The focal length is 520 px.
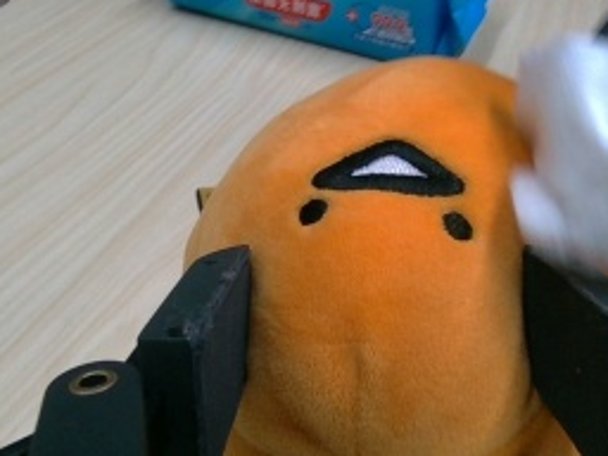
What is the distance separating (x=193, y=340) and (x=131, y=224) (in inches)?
6.60

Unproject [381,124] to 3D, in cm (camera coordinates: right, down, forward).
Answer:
(1.5, -1.9, 9.8)

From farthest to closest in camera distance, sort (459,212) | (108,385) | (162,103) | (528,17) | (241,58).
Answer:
(528,17) → (241,58) → (162,103) → (459,212) → (108,385)

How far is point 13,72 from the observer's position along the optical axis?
308mm

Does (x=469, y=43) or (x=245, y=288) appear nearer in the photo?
(x=245, y=288)

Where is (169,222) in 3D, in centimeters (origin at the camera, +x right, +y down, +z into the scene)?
(-5.7, -0.2, 22.4)

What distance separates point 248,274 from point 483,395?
0.144 feet

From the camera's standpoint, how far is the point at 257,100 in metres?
0.290

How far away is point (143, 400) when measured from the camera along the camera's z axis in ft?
0.206

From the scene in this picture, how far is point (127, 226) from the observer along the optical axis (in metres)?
0.222

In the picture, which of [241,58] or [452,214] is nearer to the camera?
[452,214]

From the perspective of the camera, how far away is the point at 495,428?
78 mm

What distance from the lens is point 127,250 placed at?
8.38 inches

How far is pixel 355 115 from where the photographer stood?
3.97 inches

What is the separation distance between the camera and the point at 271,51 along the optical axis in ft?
1.081

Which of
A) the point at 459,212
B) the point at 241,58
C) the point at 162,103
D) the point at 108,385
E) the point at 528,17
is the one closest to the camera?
the point at 108,385

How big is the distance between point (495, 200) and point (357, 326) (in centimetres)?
3.2

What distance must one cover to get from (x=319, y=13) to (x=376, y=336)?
27.9cm

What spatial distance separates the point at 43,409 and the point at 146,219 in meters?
0.170

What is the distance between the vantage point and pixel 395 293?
0.080 m

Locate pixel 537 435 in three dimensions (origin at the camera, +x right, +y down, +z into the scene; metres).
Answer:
(0.039, 0.034, 0.081)

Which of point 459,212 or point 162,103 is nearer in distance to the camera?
point 459,212
